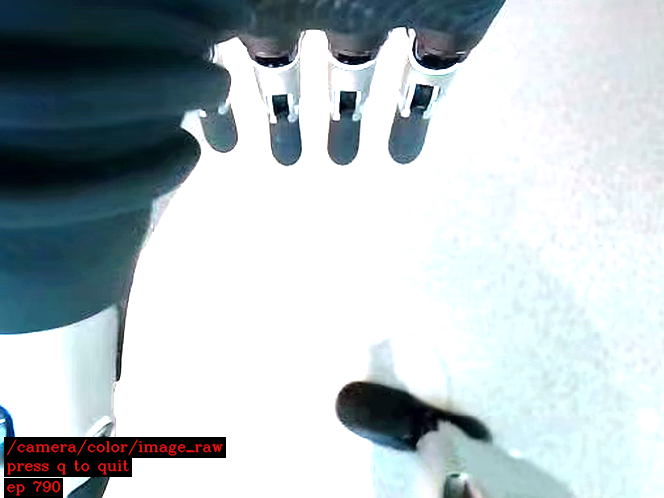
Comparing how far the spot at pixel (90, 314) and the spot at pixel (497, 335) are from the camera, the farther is the spot at pixel (497, 335).
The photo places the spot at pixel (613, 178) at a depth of 62.1 cm.
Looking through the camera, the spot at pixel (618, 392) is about 54.7 cm away.
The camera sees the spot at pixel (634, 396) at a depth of 54.2 cm.
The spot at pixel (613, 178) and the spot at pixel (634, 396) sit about 29.5 cm from each other.
